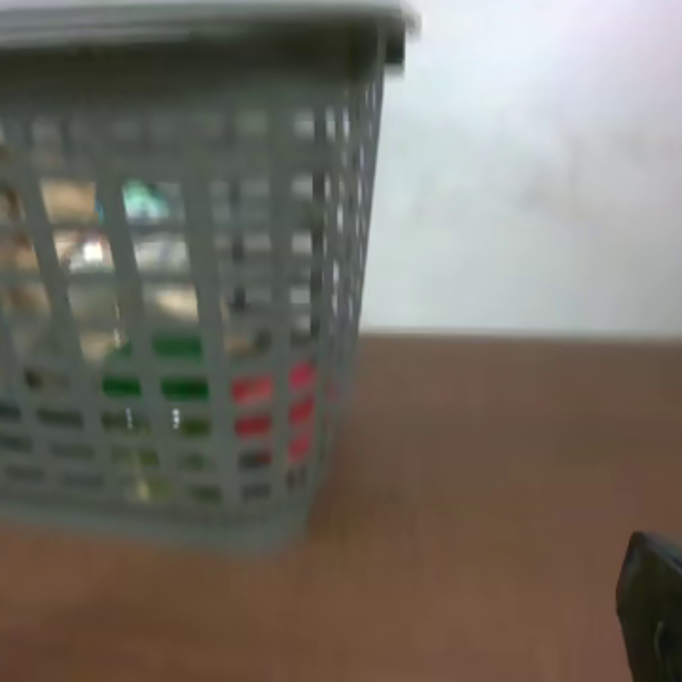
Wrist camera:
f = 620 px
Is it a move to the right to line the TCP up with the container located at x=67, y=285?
No.
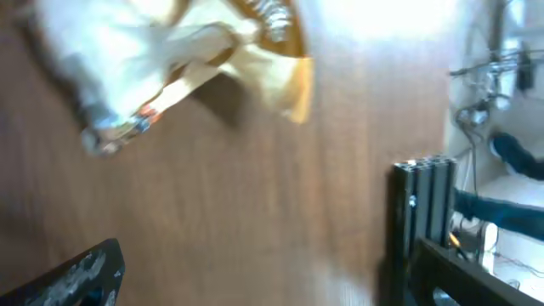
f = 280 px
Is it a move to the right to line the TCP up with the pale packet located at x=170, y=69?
No.
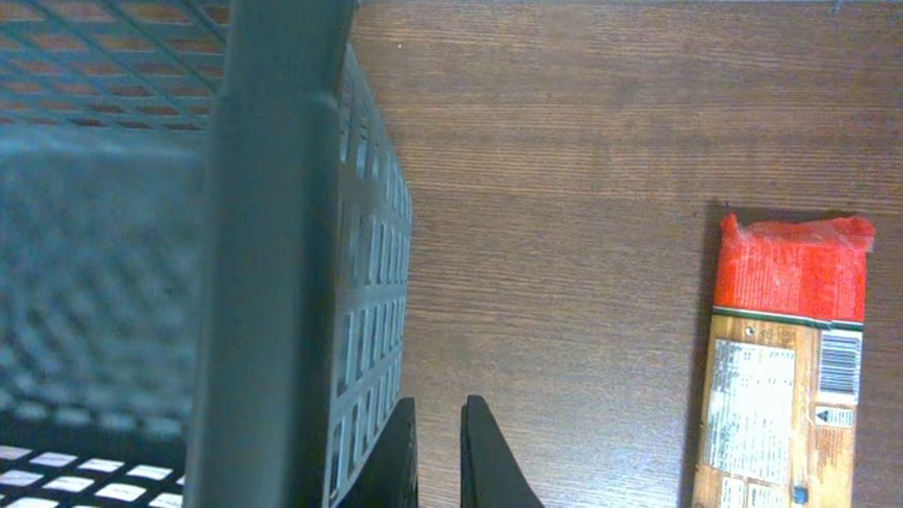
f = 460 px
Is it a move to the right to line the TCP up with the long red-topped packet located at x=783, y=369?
Yes.
